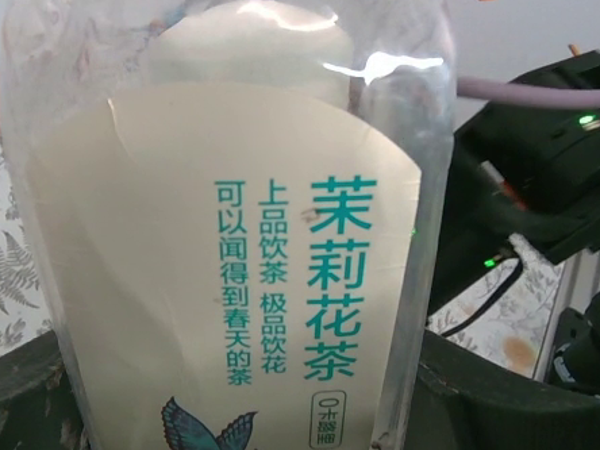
What's the z-distance of the label at (235,276) from the camera?
=> Approx. 62 millimeters.
Which object lies further away from the lens, the spot at (95,411) or the spot at (470,316)?
=> The spot at (470,316).
What's the depth to the spot at (589,15)?
=> Approx. 721 millimeters.
In terms of depth, which comes first from the camera: the spot at (476,45) or the spot at (145,318)?
=> The spot at (145,318).
how far away is the spot at (592,19) from the camera in this shot
=> Approx. 722 millimeters.
Estimate depth: the spot at (354,277).
=> Approx. 65 millimeters.
